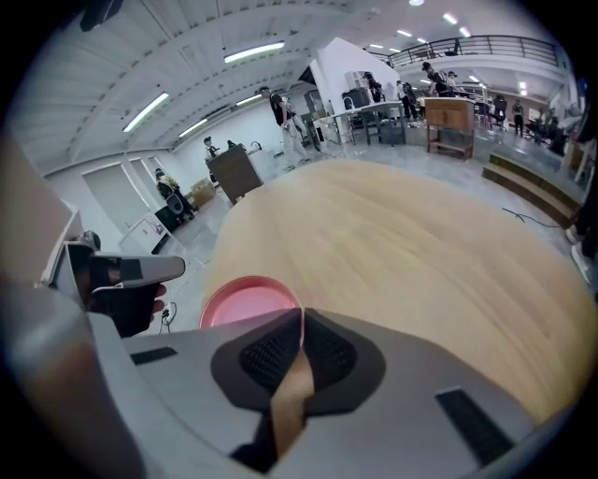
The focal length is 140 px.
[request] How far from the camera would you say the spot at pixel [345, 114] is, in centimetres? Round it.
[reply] It's 251 centimetres away.
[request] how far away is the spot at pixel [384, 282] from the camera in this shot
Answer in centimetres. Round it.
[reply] It's 12 centimetres away.
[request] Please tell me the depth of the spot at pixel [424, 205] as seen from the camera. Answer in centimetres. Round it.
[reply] Its depth is about 17 centimetres.
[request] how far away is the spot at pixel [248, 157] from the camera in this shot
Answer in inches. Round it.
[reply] Depth: 56 inches.
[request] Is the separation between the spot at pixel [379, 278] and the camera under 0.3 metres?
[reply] yes
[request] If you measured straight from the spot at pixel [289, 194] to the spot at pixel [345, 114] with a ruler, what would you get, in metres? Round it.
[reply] Straight line: 3.59 metres.
